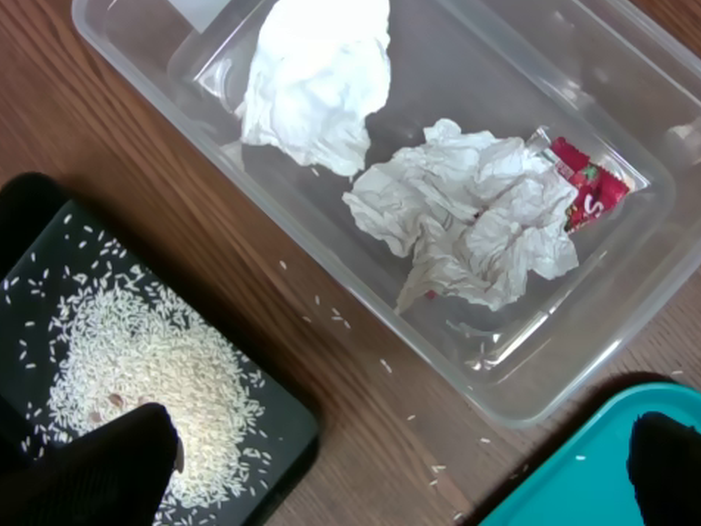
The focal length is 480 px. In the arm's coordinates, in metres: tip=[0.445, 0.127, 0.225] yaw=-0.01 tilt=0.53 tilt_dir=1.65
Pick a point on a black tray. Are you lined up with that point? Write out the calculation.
Black tray: at (30, 224)
Spot straight below the gripper: (415, 353)
Gap right in the picture ≈ -0.279 m
Gap up in the picture ≈ 0.075 m
Picture right, in the arm's axes = (cos(yaw), sin(yaw)) = (cos(-0.01), sin(-0.01)) = (1.000, -0.010)
Picture up, in the arm's axes = (-sin(yaw), cos(yaw)) = (0.010, 1.000)
Move = gap right × picture right + gap up × picture up = -0.279 × (1.000, -0.010) + 0.075 × (0.010, 1.000) = (-0.278, 0.078) m
Target = tip + move = (0.445, 0.127) + (-0.278, 0.078) = (0.167, 0.205) m
Length of the move = √((-0.278)² + 0.078²) = 0.289 m
Lined up (within 0.02 m)? 0.289 ≥ 0.02, so no
